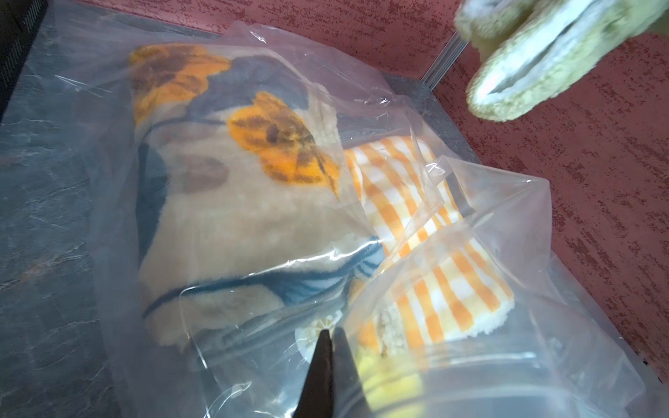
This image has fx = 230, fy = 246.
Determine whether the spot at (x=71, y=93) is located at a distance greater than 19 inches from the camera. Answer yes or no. no
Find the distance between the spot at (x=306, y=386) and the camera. about 3 inches
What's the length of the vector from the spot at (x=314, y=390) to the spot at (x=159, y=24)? about 19 inches
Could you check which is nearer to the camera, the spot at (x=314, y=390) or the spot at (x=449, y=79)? the spot at (x=314, y=390)
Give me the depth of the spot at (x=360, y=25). about 20 inches
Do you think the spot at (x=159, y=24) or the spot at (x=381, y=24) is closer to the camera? the spot at (x=159, y=24)
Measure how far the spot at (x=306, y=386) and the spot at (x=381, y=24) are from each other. about 25 inches
